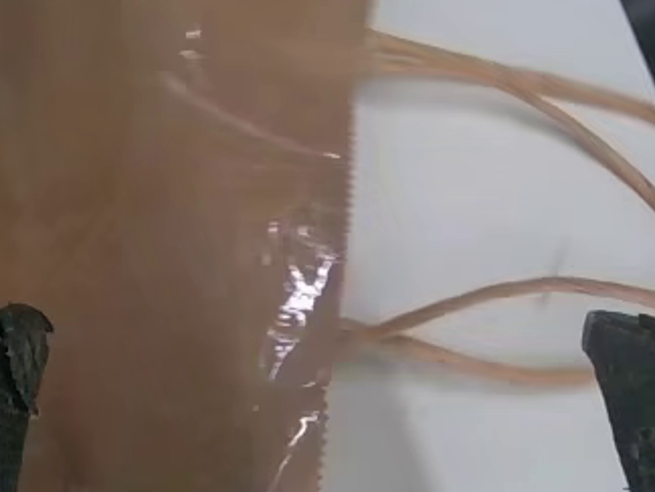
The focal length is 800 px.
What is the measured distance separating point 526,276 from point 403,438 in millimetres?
46

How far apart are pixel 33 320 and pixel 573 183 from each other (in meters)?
0.128

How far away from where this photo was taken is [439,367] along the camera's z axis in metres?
0.158

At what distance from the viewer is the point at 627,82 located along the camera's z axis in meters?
0.190

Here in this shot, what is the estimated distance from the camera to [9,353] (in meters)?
0.086

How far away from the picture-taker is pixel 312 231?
0.126 metres

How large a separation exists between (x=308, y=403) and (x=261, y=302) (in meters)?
0.017

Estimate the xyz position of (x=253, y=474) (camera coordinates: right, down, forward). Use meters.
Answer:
(-0.011, 0.033, 0.113)

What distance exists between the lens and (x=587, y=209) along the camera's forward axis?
182 mm

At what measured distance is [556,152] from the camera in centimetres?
18.4

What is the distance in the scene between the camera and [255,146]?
4.93 inches

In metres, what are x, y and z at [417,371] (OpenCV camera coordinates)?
(0.017, 0.024, 0.156)

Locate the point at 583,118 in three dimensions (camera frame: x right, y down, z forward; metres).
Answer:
(0.059, -0.029, 0.191)

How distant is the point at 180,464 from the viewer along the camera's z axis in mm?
108

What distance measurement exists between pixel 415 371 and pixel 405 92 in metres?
0.061

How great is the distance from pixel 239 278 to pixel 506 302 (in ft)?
0.236

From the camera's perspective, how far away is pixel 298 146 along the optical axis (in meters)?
0.130

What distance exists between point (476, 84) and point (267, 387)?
97mm
